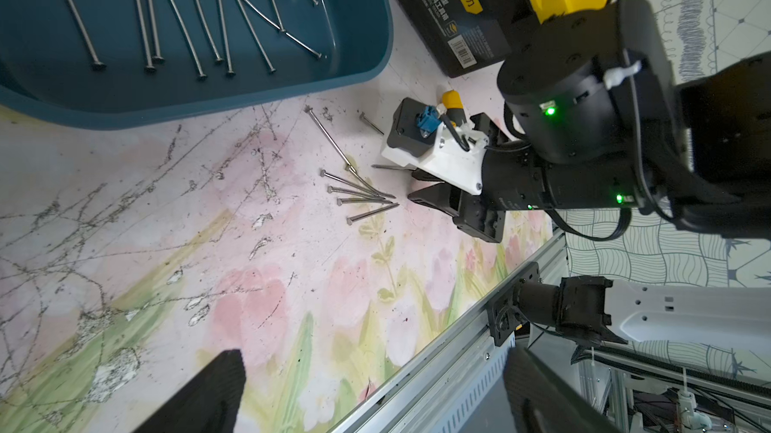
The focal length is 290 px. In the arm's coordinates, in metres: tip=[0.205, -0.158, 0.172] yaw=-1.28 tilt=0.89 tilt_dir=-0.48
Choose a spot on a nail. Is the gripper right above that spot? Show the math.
Nail: pixel (97, 64)
Spot straight below the gripper: (234, 296)
Error right in the image ≈ -0.084 m
Error up in the image ≈ 0.132 m
Image right, in the arm's axes = (cos(yaw), sin(yaw)) = (cos(-1.28), sin(-1.28)) = (0.287, -0.958)
Image up, in the arm's axes = (-sin(yaw), cos(yaw)) = (0.958, 0.287)
Move = error right × image right + error up × image up = -0.084 × (0.287, -0.958) + 0.132 × (0.958, 0.287) = (0.102, 0.118) m
Target = tip + move = (0.205, -0.158) + (0.102, 0.118) = (0.307, -0.040) m
Distance to move = √(0.102² + 0.118²) = 0.156 m
Lined up (within 0.02 m)? 0.156 ≥ 0.02, so no
